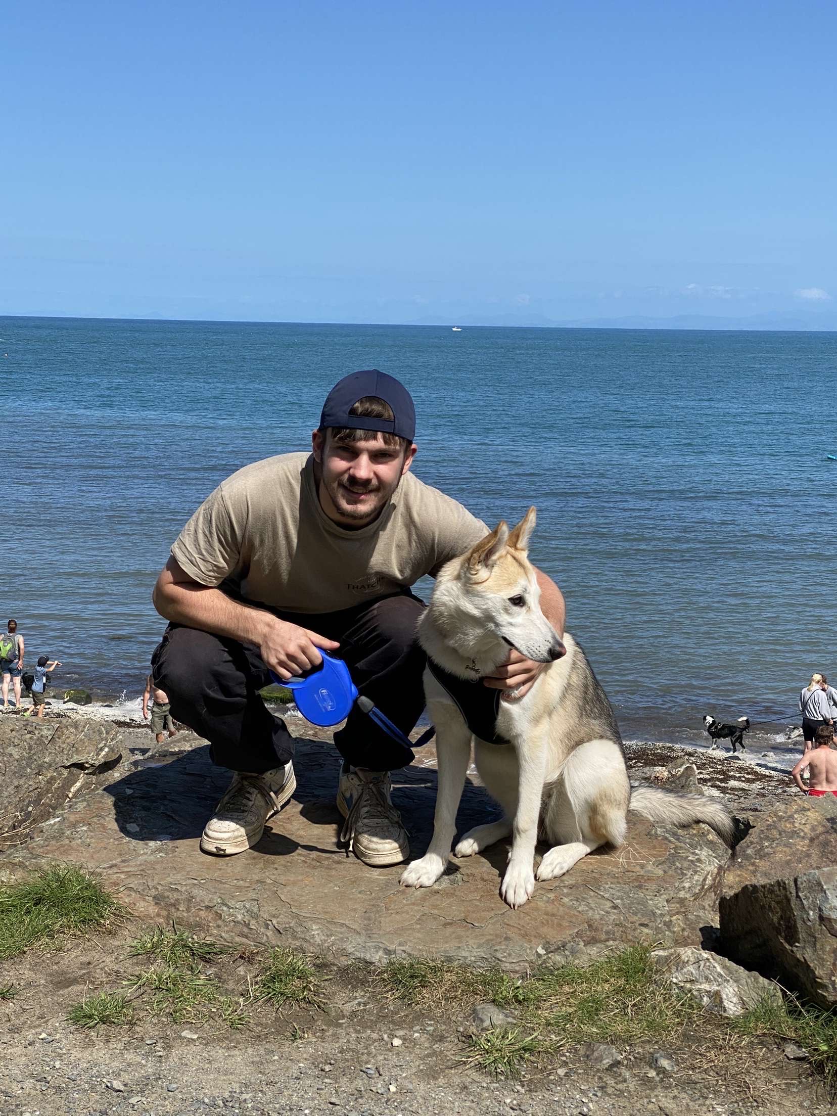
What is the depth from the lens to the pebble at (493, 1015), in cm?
370.9
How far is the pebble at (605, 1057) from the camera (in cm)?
357.0
